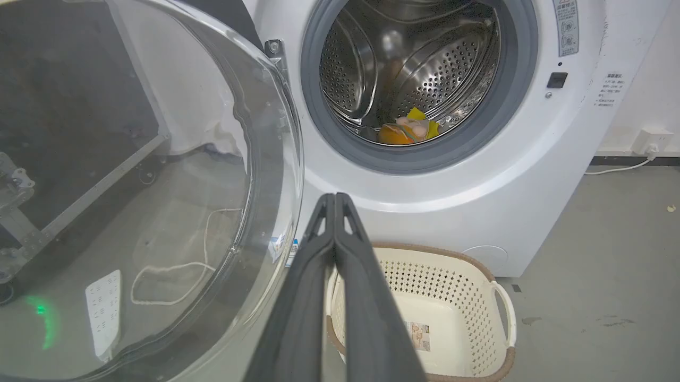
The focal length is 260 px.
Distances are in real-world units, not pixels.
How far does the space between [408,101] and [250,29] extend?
55.8 centimetres

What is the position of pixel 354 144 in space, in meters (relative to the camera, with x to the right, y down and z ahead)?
(0.030, -0.074, 0.470)

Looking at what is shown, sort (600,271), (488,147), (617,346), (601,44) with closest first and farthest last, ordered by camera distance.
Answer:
(601,44) → (488,147) → (617,346) → (600,271)

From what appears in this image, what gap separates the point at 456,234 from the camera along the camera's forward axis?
1.780ft

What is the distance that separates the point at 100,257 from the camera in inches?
31.46

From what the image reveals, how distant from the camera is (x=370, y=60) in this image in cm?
72.9

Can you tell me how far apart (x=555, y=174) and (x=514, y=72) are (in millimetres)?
197

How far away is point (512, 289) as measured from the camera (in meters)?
0.623

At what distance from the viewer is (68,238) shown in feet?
2.564

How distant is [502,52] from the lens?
369 mm

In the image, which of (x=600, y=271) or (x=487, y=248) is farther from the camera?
(x=600, y=271)

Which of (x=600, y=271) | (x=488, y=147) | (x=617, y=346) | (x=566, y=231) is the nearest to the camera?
(x=488, y=147)

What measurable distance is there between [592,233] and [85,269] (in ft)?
4.989

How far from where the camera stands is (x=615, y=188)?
870 mm

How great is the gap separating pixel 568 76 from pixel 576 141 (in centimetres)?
10.4

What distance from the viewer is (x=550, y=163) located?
1.384 feet

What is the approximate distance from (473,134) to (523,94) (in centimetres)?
9.0

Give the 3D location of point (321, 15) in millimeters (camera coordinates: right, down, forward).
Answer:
(-22, -233, 352)

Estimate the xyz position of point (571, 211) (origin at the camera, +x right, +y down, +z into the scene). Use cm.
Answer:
(74.9, 8.5, 80.6)

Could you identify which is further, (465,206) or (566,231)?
(566,231)

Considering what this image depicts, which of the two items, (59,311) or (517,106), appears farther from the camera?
(59,311)

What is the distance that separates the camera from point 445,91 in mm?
695

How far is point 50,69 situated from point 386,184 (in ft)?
3.087
